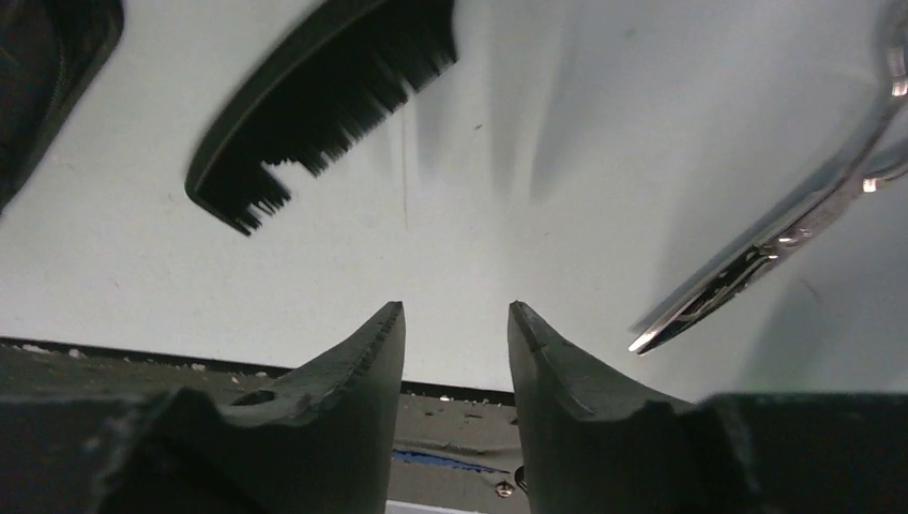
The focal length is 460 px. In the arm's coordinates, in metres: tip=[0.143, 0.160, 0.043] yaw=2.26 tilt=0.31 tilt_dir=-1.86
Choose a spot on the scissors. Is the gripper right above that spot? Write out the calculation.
Scissors: pixel (862, 179)
Spot straight below the gripper: (471, 254)
Gap right in the image ≈ 0.115 m
Gap up in the image ≈ 0.042 m
Image right, in the arm's axes = (cos(yaw), sin(yaw)) = (cos(2.26), sin(2.26)) = (-0.636, 0.772)
Image up, in the arm's axes = (-sin(yaw), cos(yaw)) = (-0.772, -0.636)
Move = gap right * image right + gap up * image up = 0.115 * (-0.636, 0.772) + 0.042 * (-0.772, -0.636) = (-0.106, 0.062) m
Goal = tip + move = (0.143, 0.160) + (-0.106, 0.062) = (0.037, 0.222) m
Length of the move = sqrt((-0.106)^2 + 0.062^2) = 0.123 m
Lined up (within 0.02 m)? 0.123 >= 0.02, so no
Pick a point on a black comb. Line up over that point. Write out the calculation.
Black comb: pixel (367, 50)
Spot straight below the gripper: (471, 254)
Gap right in the image ≈ -0.032 m
Gap up in the image ≈ 0.072 m
Image right, in the arm's axes = (cos(yaw), sin(yaw)) = (cos(2.26), sin(2.26)) = (-0.636, 0.772)
Image up, in the arm's axes = (-sin(yaw), cos(yaw)) = (-0.772, -0.636)
Move = gap right * image right + gap up * image up = -0.032 * (-0.636, 0.772) + 0.072 * (-0.772, -0.636) = (-0.035, -0.070) m
Goal = tip + move = (0.143, 0.160) + (-0.035, -0.070) = (0.108, 0.090) m
Length of the move = sqrt((-0.035)^2 + (-0.070)^2) = 0.078 m
Lined up to begin with (within 0.02 m)? 0.078 >= 0.02, so no
